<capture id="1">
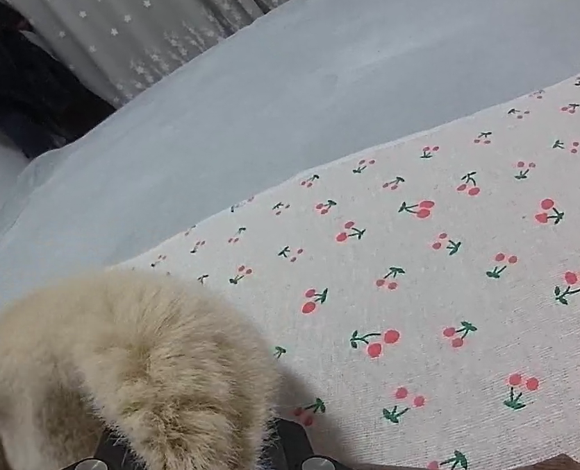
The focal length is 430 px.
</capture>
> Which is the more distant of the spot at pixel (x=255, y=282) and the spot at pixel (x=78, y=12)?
spot at pixel (x=78, y=12)
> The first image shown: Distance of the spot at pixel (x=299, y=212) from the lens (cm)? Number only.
25.1
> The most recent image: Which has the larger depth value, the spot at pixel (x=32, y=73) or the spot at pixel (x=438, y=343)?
spot at pixel (x=32, y=73)
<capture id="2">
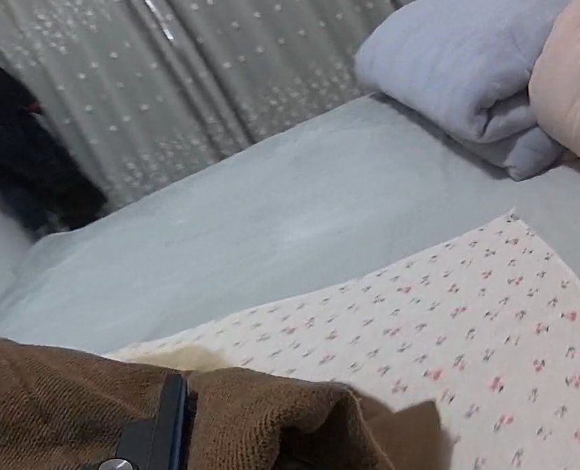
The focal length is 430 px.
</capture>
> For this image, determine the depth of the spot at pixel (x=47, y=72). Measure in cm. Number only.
199.7
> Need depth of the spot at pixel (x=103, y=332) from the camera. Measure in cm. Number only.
74.6
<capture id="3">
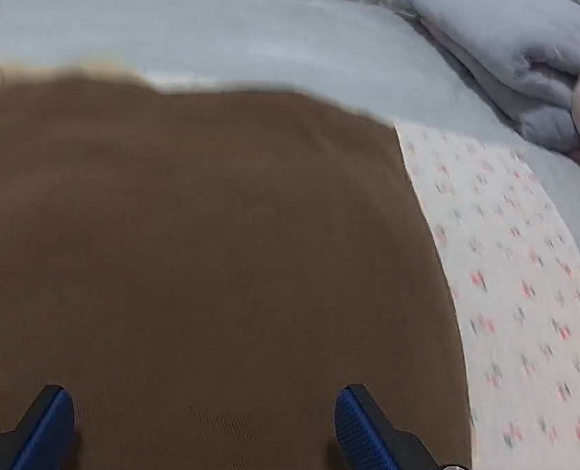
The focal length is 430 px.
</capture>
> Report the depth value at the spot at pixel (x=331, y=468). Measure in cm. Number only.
12.8
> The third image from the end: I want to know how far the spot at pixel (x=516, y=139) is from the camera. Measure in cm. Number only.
19.9
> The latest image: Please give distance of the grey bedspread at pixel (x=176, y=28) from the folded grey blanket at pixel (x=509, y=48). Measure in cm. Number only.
54.4
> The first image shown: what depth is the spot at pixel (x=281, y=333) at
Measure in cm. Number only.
18.4
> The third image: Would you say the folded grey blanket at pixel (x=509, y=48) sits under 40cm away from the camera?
no
